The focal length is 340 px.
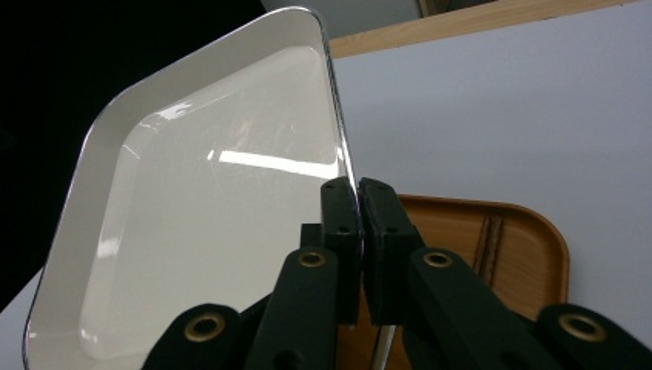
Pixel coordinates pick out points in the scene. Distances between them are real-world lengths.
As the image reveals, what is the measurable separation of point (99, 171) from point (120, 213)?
0.097 ft

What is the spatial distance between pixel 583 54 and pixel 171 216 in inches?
12.73

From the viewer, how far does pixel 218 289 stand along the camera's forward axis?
0.139 m

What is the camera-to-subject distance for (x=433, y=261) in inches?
2.73

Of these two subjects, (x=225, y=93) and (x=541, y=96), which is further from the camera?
(x=541, y=96)

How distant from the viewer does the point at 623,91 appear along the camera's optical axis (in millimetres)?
230

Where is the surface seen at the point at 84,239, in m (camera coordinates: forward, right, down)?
(0.185, -0.135, 0.031)

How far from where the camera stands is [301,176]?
0.139 m

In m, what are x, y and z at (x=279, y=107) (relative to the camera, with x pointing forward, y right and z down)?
(0.169, -0.023, -0.039)

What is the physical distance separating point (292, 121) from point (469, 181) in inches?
5.77

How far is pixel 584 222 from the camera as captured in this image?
0.624 ft

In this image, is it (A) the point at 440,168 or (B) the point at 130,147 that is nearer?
(B) the point at 130,147

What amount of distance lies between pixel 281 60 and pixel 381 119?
0.556ft

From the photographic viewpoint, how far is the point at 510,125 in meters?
0.255

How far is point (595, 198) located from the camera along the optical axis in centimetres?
19.5

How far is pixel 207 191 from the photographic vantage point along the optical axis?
17.1 centimetres

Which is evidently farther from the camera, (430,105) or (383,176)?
(430,105)

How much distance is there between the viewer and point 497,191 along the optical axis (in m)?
0.226

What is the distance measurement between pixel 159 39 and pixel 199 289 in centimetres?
114.7

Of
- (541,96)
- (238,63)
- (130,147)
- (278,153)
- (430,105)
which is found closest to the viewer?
(278,153)

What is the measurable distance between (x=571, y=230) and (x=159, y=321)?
0.728 ft

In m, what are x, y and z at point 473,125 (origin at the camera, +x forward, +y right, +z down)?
(0.272, 0.120, -0.048)

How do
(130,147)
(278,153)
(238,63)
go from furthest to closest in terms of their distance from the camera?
(130,147) → (238,63) → (278,153)
